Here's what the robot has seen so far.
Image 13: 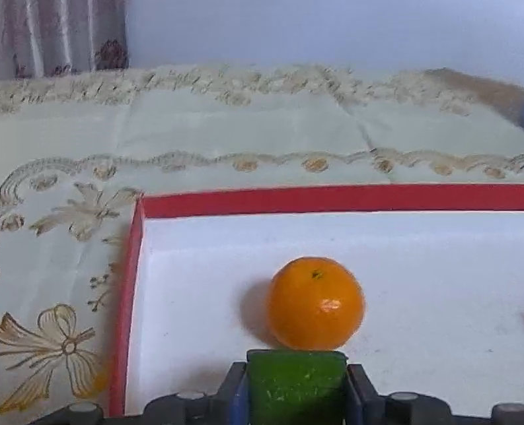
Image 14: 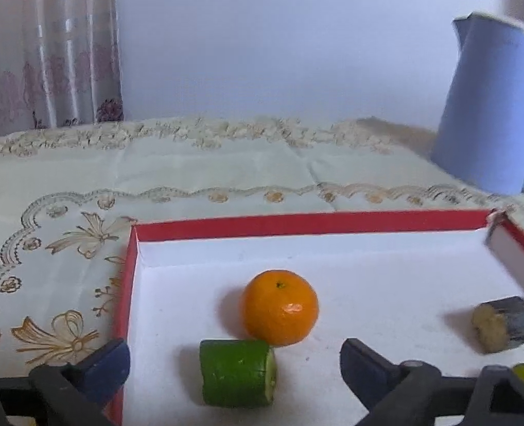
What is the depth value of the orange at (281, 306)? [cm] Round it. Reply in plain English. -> The estimated depth of the orange at (281, 306) from the camera is 19 cm.
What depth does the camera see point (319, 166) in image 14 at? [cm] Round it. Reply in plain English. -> Point (319, 166) in image 14 is at a depth of 44 cm.
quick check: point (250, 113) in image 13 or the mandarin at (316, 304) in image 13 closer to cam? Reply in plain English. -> Point (250, 113) in image 13 and the mandarin at (316, 304) in image 13 differ in depth, and the closer of them is the mandarin at (316, 304) in image 13.
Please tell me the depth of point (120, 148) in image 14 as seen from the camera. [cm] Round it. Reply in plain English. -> The photo places point (120, 148) in image 14 at a depth of 44 cm.
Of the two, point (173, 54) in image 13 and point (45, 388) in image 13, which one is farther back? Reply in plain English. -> Out of point (173, 54) in image 13 and point (45, 388) in image 13, the one further from the camera is point (173, 54) in image 13.
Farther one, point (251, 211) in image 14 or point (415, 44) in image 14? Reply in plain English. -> Given point (251, 211) in image 14 and point (415, 44) in image 14, the farther one from the lens is point (415, 44) in image 14.
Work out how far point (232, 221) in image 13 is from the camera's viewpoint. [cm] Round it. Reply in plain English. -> Point (232, 221) in image 13 appears at a camera distance of 27 cm.
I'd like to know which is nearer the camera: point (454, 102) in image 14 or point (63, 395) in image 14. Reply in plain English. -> In the depth comparison of point (454, 102) in image 14 and point (63, 395) in image 14, the closer one is point (63, 395) in image 14.
